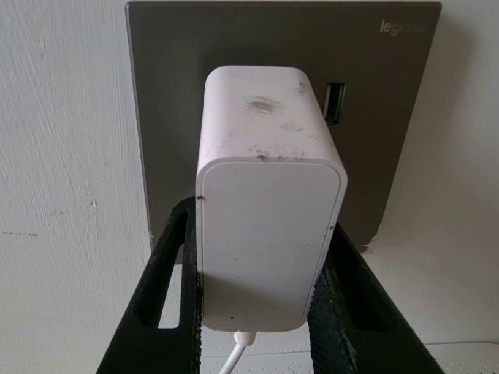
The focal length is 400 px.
The camera defines the axes x right, y down, z forward. What's the position of the white adapter relative to it in centimeters?
(1.1, -1.0, 8.2)
Assuming the axes x right, y down, z forward, what is the location of the dark grey wall socket in centimeters relative to the camera?
(4.2, -5.4, 11.8)
